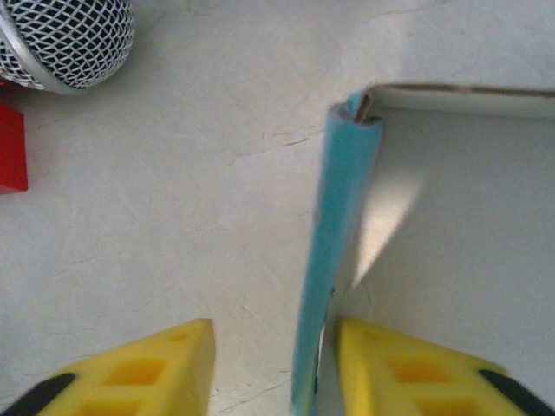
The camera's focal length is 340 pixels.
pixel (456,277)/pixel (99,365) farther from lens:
Pixel (456,277)
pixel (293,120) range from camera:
13.3 cm
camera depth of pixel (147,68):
13.6 cm
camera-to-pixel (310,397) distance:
11.9 cm
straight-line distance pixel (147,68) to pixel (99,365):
11.3 cm
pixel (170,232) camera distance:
12.8 cm
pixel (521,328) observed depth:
12.2 cm
